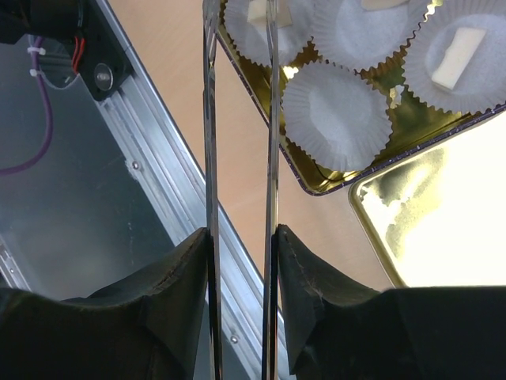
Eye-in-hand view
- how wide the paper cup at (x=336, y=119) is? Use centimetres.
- 8.3 cm
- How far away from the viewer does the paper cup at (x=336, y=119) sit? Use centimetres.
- 23.6 cm
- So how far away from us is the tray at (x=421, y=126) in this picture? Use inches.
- 8.3 in
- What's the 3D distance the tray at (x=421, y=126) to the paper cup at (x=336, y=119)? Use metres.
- 0.058 m
